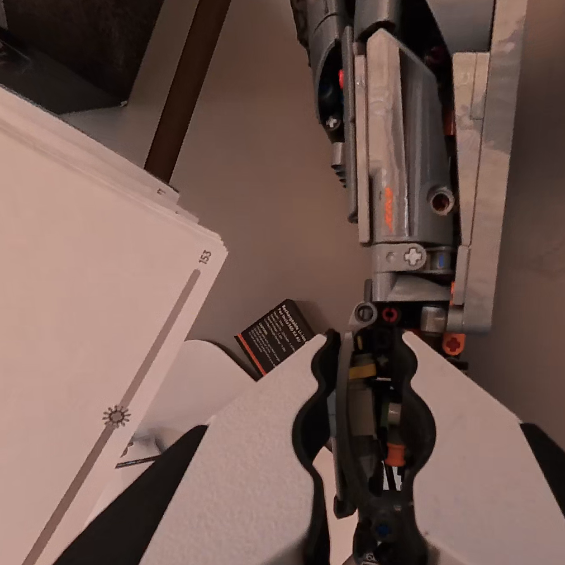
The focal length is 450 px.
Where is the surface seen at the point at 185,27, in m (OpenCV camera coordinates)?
(-0.049, -0.142, 0.318)

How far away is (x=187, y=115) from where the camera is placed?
314 millimetres

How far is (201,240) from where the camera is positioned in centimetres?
15.7

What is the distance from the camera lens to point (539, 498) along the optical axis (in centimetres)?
6.4

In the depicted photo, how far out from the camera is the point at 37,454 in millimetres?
114

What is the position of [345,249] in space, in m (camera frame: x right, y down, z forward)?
(0.038, -0.016, 0.260)

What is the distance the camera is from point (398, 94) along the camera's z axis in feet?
0.426

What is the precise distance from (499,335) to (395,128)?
13.8 centimetres

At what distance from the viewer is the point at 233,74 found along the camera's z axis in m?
0.301

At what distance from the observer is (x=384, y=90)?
130 millimetres

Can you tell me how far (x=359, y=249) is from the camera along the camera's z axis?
0.256 m

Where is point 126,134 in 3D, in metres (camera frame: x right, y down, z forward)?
(-0.090, -0.085, 0.331)

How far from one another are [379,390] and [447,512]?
0.084 meters

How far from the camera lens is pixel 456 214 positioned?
0.434 feet
